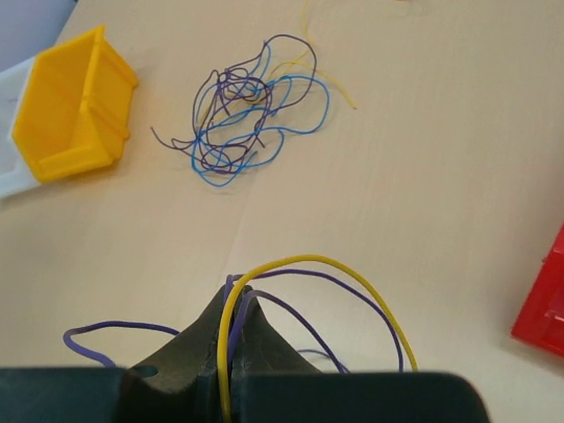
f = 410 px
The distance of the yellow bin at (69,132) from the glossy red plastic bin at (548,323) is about 581 millimetres.
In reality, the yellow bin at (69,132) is 172 millimetres wide.
